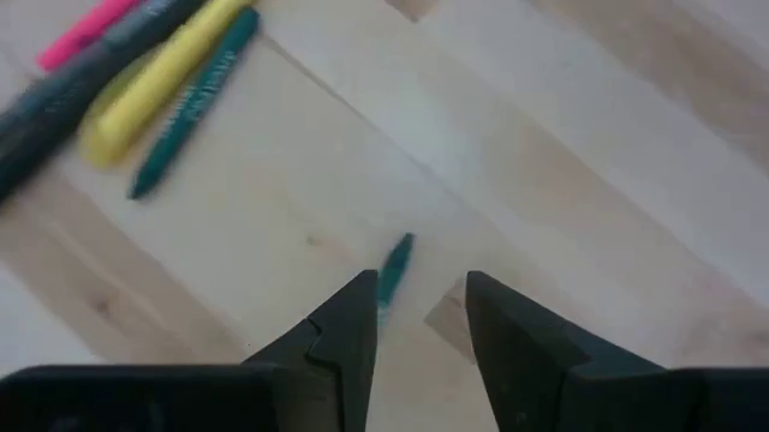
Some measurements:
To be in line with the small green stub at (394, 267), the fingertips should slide 8 mm left.
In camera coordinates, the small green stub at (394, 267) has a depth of 141 mm.
